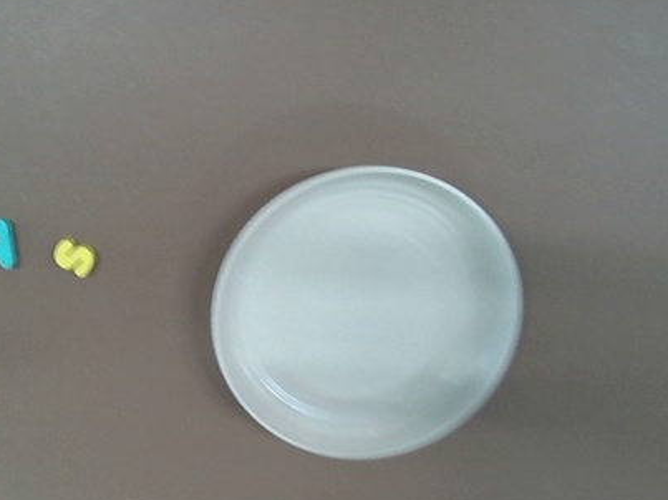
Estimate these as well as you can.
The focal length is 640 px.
The plate at pixel (x=368, y=290) width? Use mm. Roughly is fine. Say it as you would aloud.

one hundred ninety-nine millimetres

What's the depth to the plate at pixel (x=368, y=290)? Use mm. Roughly is fine. Say it as you would aloud.

four hundred twenty-eight millimetres

